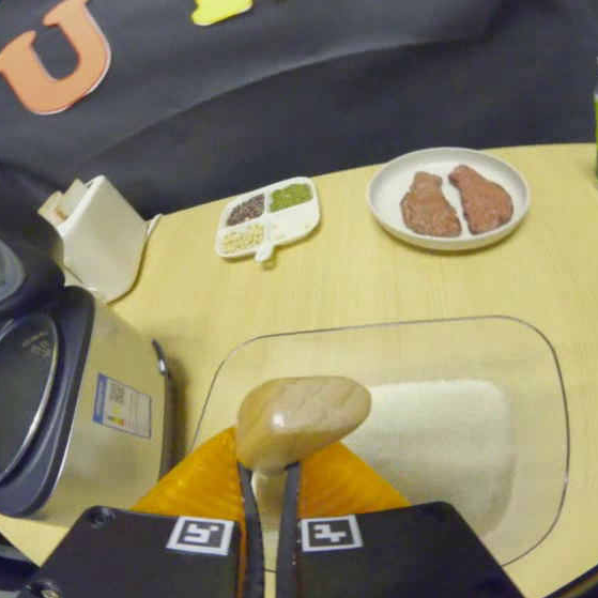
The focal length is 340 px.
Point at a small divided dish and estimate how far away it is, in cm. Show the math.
Position in the image: (278, 219)
Endpoints: (215, 241), (317, 204)
Span in the image = sqrt((317 - 215)^2 + (241 - 204)^2) = 109 px
Real span ≈ 16.9 cm
Depth = focal length * real span / span in the image = 340 * 16.9 / 109 = 52.7 cm
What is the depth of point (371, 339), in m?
0.318
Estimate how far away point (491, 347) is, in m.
0.253
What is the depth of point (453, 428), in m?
0.219
